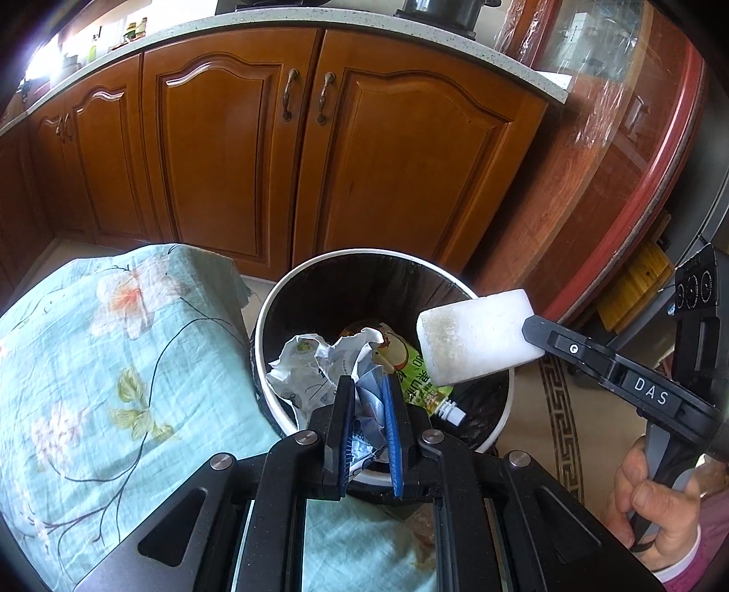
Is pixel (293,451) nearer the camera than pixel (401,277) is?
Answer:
yes
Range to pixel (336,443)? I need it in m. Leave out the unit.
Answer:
0.076
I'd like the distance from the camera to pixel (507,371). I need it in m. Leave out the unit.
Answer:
0.210
